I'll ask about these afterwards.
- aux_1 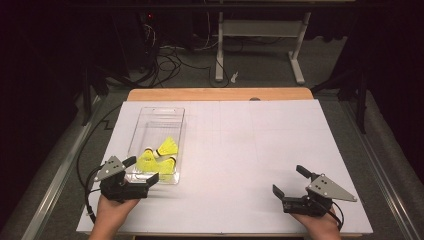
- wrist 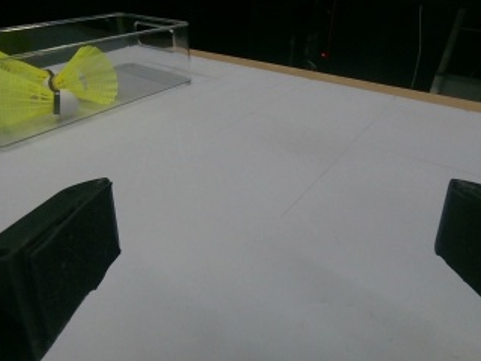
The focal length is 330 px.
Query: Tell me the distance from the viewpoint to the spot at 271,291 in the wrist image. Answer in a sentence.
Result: The spot at 271,291 in the wrist image appears at a camera distance of 6.9 inches.
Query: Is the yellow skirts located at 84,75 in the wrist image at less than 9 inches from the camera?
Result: No
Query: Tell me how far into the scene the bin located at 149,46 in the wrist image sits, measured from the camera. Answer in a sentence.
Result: The bin located at 149,46 in the wrist image has a depth from the camera of 15.0 inches.
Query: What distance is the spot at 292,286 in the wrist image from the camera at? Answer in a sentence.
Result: The distance from the camera to the spot at 292,286 in the wrist image is 7.0 inches.
